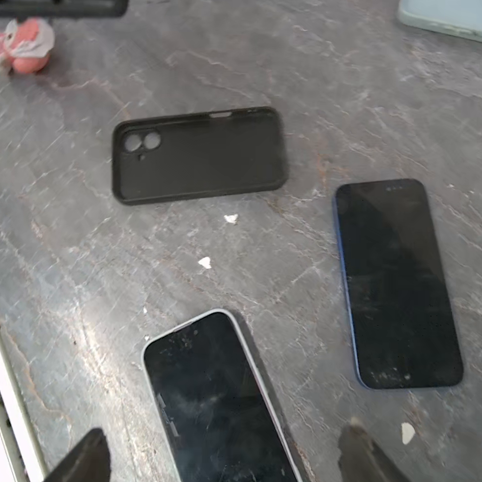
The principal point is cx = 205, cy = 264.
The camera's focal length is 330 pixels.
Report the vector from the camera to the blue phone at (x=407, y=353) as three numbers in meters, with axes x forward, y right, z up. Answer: (0.231, 0.129, -0.062)
